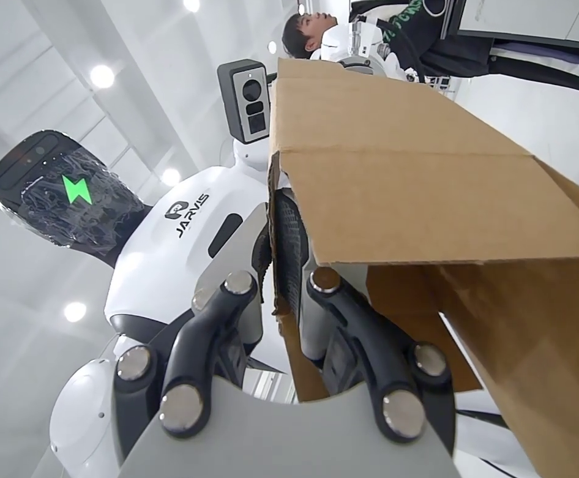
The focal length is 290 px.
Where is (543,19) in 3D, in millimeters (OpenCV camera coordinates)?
(607, -521, 591)

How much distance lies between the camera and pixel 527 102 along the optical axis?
2.61 meters

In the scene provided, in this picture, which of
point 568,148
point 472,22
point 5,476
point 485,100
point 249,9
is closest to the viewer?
point 472,22

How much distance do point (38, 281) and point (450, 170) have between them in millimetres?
3640

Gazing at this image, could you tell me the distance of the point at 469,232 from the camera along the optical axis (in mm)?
81

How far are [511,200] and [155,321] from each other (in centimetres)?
36.6

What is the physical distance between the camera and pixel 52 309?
295.7 cm

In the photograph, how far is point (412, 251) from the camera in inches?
3.02

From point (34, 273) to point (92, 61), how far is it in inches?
80.92

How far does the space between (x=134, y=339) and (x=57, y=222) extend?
0.21 metres

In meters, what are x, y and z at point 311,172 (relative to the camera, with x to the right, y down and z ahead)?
(0.006, -0.021, 0.093)

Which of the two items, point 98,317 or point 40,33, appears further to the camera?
point 98,317

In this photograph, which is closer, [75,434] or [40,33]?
[75,434]

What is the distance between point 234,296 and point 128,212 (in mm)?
464

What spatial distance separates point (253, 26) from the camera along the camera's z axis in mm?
4443

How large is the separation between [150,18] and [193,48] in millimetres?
669

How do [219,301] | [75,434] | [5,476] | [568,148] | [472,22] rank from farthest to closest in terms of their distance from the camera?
1. [5,476]
2. [568,148]
3. [472,22]
4. [75,434]
5. [219,301]

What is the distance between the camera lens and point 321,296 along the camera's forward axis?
83mm

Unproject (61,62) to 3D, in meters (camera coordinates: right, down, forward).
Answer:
(-1.933, -1.475, 2.291)

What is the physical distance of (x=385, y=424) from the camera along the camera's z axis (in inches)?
2.28

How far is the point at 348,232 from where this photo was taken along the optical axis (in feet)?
0.26

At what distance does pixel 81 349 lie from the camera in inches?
131.40

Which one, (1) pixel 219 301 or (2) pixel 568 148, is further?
(2) pixel 568 148
